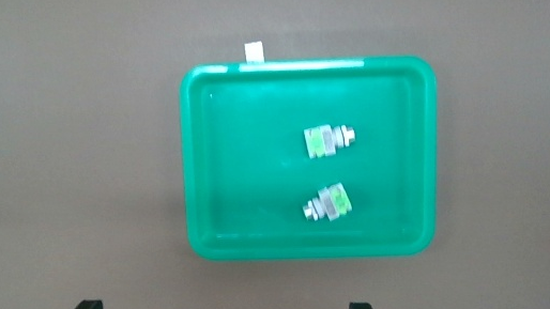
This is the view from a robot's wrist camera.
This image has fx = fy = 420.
How wide does the green tray near [251, 176] measure in mm?
332 millimeters
Depth reading at the green tray near [251, 176] in mm?
580 millimeters
